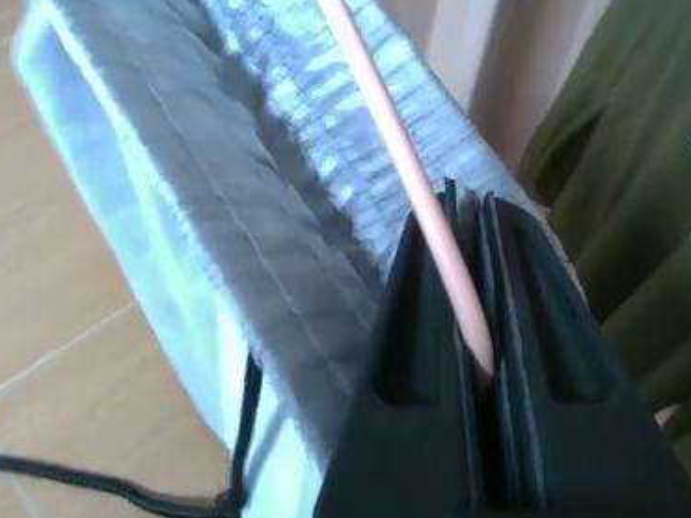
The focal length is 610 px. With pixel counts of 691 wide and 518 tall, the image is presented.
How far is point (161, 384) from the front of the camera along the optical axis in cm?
108.7

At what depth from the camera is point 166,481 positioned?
1.008m

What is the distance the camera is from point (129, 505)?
39.00 inches

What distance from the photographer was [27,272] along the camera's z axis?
1205 millimetres

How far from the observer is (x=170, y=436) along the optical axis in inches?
41.07

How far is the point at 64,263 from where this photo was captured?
3.977 ft

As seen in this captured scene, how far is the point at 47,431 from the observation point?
1055mm

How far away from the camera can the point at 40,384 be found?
1.094 meters

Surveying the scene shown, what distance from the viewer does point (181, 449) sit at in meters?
1.032
